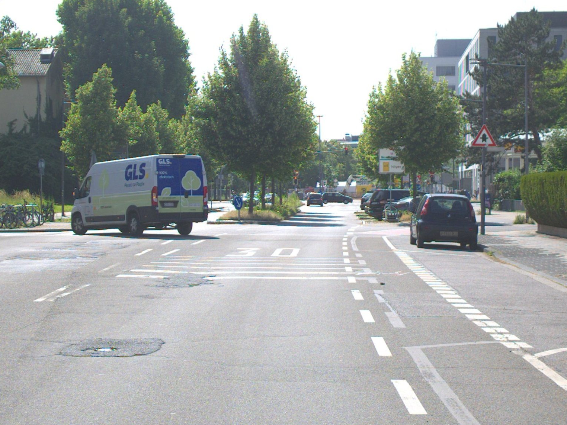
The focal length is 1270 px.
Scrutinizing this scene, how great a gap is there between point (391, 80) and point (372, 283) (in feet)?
139

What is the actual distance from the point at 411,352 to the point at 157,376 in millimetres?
2786

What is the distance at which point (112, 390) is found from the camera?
960 cm

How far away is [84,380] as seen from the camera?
33.2 ft

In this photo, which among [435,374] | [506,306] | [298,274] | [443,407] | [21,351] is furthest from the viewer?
[298,274]

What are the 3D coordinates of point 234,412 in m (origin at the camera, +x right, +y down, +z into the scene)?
(-0.34, 1.36, 8.73)

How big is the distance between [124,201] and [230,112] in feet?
66.2

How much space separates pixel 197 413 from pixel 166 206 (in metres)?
31.0

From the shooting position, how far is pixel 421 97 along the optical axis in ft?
200

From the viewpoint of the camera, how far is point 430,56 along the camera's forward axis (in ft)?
202

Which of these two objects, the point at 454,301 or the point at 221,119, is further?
the point at 221,119

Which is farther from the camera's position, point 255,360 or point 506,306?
point 506,306

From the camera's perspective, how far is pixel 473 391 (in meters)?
9.85

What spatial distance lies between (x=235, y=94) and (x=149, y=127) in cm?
460

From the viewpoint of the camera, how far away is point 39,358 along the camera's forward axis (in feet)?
37.5

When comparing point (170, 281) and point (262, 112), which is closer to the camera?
point (170, 281)

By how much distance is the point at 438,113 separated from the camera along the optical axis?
6027 cm

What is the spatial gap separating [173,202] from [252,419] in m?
31.3

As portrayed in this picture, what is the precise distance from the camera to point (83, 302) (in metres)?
16.7

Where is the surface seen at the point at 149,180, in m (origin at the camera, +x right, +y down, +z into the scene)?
(-4.28, -1.01, 40.52)

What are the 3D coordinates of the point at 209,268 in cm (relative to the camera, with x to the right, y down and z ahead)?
(-141, 105, 2411)

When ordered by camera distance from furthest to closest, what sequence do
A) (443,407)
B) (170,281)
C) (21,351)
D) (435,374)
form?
(170,281)
(21,351)
(435,374)
(443,407)

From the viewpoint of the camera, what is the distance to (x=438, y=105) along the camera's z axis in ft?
198
